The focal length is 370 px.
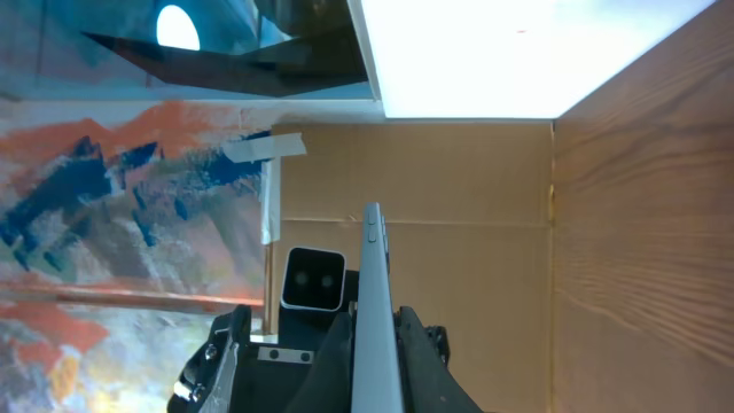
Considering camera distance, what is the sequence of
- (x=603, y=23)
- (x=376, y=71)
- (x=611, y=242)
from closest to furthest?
(x=603, y=23) → (x=611, y=242) → (x=376, y=71)

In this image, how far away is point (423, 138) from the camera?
0.799m

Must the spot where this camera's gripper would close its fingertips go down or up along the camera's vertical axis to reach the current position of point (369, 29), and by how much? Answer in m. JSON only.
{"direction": "up", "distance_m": 0.262}

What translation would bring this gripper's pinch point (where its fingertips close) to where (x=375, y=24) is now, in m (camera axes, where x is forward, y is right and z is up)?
(0.376, 0.015, 0.263)

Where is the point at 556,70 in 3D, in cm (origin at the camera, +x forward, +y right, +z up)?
(54.5, 28.5, 19.8)

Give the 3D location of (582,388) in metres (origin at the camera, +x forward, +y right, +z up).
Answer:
(0.608, 0.360, -0.303)

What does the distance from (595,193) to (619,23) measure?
26.2 cm

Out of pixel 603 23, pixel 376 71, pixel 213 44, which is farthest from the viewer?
pixel 213 44

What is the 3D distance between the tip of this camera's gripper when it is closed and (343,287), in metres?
0.169

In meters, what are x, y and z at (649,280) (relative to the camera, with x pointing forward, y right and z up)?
(0.445, 0.345, -0.092)

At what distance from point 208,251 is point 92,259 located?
1.045 feet

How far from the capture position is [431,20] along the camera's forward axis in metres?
0.447

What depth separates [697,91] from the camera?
0.380 m

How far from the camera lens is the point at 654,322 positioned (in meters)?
0.436

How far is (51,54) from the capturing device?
791 millimetres

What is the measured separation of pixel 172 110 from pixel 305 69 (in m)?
0.384

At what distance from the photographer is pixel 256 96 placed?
869 millimetres

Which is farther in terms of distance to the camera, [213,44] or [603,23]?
[213,44]

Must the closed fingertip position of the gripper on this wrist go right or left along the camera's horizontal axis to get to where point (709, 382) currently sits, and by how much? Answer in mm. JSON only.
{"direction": "right", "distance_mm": 333}

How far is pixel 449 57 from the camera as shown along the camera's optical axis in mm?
538

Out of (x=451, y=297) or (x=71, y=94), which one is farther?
(x=71, y=94)

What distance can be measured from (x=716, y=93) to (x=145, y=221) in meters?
1.039

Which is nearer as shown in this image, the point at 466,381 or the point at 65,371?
the point at 466,381

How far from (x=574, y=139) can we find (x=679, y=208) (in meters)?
0.292

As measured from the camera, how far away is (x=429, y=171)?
2.605 ft

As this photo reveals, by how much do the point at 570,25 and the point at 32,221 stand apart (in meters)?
1.238

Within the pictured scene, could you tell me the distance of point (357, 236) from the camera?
2.660 feet
